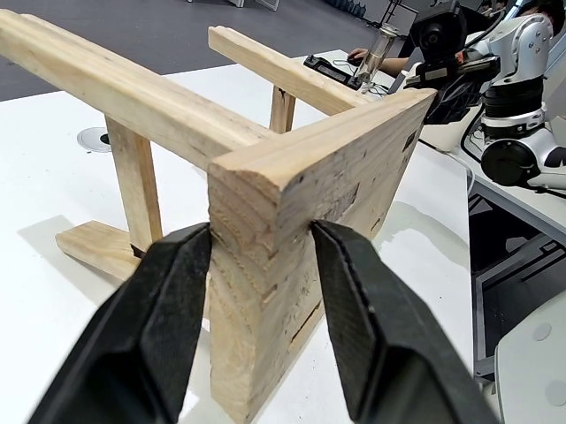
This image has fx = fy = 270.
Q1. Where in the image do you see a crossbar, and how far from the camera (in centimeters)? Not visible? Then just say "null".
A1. [137, 189], 16.9 centimeters

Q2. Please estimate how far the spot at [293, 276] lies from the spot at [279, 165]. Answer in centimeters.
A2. approximately 5.1 centimeters

